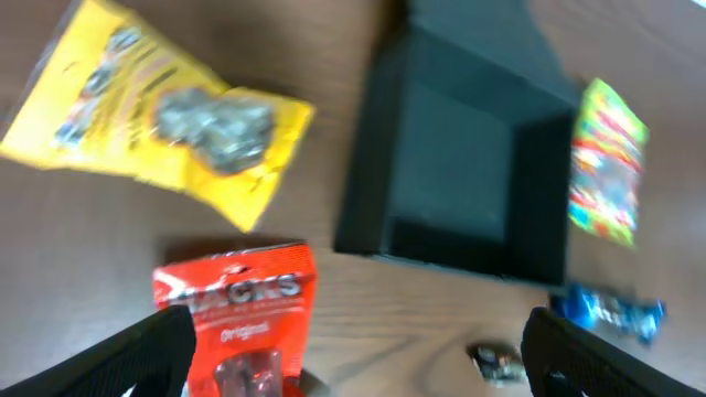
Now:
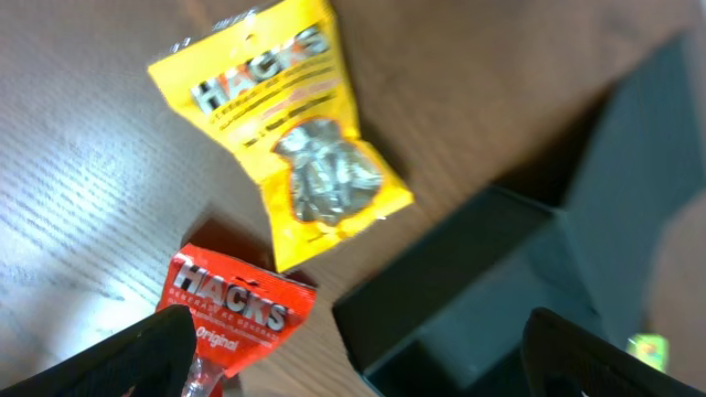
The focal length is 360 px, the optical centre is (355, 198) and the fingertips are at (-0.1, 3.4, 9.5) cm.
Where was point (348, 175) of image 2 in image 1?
[242, 121]
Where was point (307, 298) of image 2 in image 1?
[302, 253]
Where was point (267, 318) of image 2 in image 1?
[279, 289]
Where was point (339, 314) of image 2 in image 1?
[342, 247]
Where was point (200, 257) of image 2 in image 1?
[178, 279]
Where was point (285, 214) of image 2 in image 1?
[215, 184]
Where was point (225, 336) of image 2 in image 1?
[251, 324]
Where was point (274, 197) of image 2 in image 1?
[195, 180]
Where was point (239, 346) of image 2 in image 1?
[271, 324]
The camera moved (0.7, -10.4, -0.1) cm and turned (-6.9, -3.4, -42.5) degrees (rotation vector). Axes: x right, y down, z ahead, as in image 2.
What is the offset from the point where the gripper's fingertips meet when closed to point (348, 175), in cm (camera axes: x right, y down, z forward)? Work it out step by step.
Match in image 1: (242, 121)
Lens distortion: small
Without the rotation = (242, 121) rotated by (6.9, 3.4, 42.5) degrees = (358, 28)
Shift in y = 28 - 175 = -147 px
Pixels from centre = 28 - 198 = -170 px
Depth = (focal length × move down - pixels from centre × move ahead) / shift = (360 × (-10.4) - (-170) × (-0.1)) / (-147) = (-3744 - 17) / (-147) = -3761 / (-147) = 25.6 cm
Right of the camera = (x - centre x) × depth / focal length = (348 - 355) × 25.6 / 360 = -0.5 cm
Down from the camera = (y - centre y) × depth / focal length = (175 - 198) × 25.6 / 360 = -1.6 cm
Offset = (right, down, depth) - fingertips = (-0.5, -1.6, 25.6) - (-0.1, 3.4, 9.5) = (-0.4, -5.0, 16.1) cm
Would the fingertips close on that exact spot? no
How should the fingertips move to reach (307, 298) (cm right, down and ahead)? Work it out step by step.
Match in image 1: (302, 253)
Lens distortion: small
Without the rotation = (302, 253) rotated by (6.9, 3.4, 42.5) degrees = (314, 171)
Shift in y = 171 - 298 = -127 px
Pixels from centre = 171 - 198 = -27 px
Depth = (focal length × move down - pixels from centre × move ahead) / shift = (360 × (-10.4) - (-27) × (-0.1)) / (-127) = (-3744 - 2.7) / (-127) = -3746.7 / (-127) = 29.5 cm
Right of the camera = (x - centre x) × depth / focal length = (307 - 355) × 29.5 / 360 = -3.9 cm
Down from the camera = (y - centre y) × depth / focal length = (298 - 198) × 29.5 / 360 = 8.2 cm
Offset = (right, down, depth) - fingertips = (-3.9, 8.2, 29.5) - (-0.1, 3.4, 9.5) = (-3.8, 4.8, 20.0) cm
Would the fingertips close on that exact spot? no
